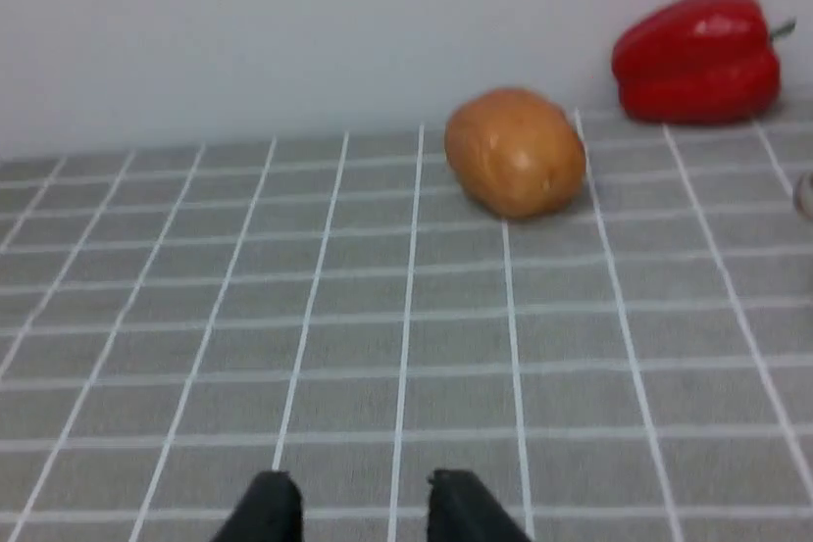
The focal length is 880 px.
Sweeping your gaze from the left side of the picture, which of the red bell pepper near (699, 57) or the potato would you notice earlier?
A) the red bell pepper
B) the potato
B) the potato
Bucketing x into two bins where bin 0 is the left half, which does the red bell pepper near (699, 57) fall in, column 1 or column 0?
A) column 0
B) column 1
B) column 1
